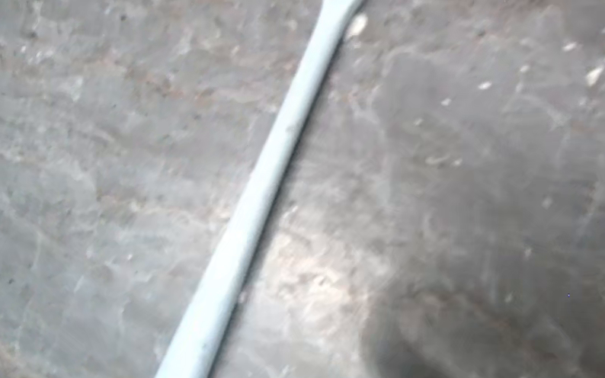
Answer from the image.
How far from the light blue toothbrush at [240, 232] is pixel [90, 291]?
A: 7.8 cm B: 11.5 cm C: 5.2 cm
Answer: C: 5.2 cm
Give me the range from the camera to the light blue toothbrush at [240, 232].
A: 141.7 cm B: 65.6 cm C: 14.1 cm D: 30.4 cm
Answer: C: 14.1 cm
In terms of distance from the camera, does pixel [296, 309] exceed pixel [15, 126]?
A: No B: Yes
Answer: A: No
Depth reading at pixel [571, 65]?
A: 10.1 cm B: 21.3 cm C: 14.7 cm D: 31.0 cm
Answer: A: 10.1 cm
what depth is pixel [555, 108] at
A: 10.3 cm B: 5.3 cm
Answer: A: 10.3 cm
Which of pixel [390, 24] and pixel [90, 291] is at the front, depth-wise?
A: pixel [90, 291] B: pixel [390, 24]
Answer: B: pixel [390, 24]
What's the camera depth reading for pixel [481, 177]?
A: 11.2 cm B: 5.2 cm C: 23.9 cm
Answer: A: 11.2 cm
